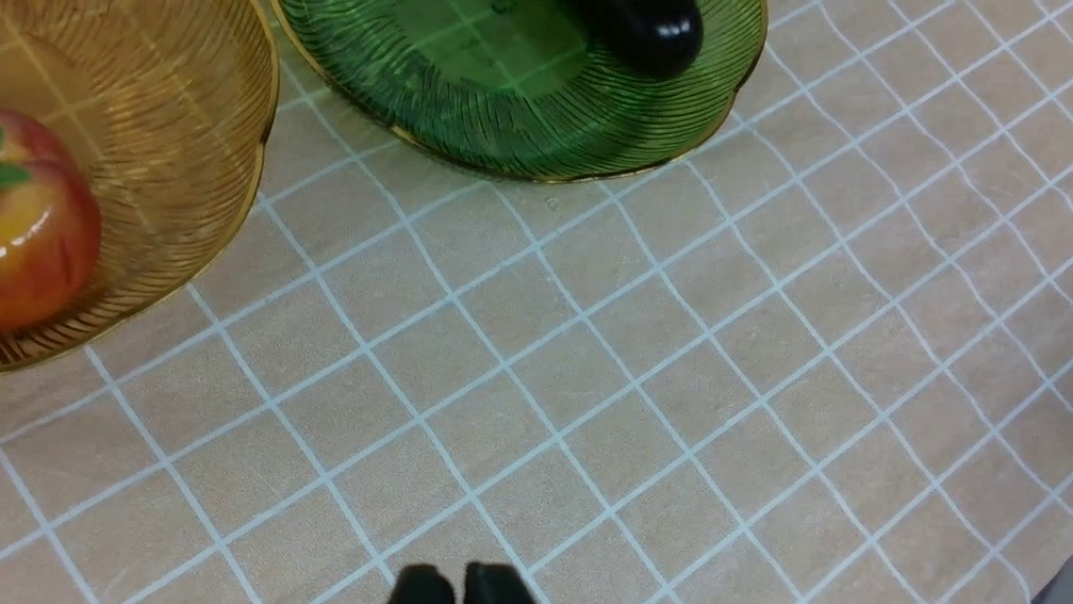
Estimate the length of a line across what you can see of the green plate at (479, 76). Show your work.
Real size ~ 18.7 cm
Opposite edges: (339, 91), (736, 91)
Size in the image = 736 - 339 = 397 px
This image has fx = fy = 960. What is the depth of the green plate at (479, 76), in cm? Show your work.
Depth = focal length * real size / size in the image = 960 * 18.7 / 397 = 45.2 cm
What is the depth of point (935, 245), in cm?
49.9
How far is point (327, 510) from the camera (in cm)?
38.2
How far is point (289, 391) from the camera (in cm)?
39.4
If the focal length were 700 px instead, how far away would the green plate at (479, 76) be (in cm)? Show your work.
Depth = focal length * real size / size in the image = 700 * 18.7 / 397 = 33.0 cm
